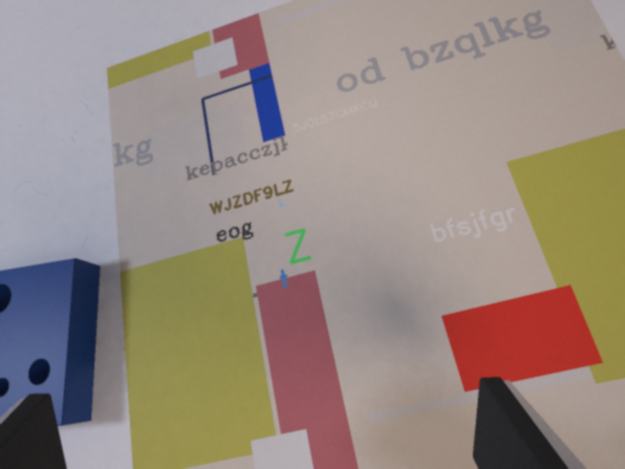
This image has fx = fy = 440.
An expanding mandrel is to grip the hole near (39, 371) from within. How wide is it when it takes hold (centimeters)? 1.0
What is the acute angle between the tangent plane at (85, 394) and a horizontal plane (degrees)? 90
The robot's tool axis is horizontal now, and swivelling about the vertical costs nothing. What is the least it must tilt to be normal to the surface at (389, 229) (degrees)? 90
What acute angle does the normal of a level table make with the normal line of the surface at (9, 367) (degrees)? 0
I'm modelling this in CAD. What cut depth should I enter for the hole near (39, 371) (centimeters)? 0.7
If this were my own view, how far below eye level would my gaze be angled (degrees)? 69
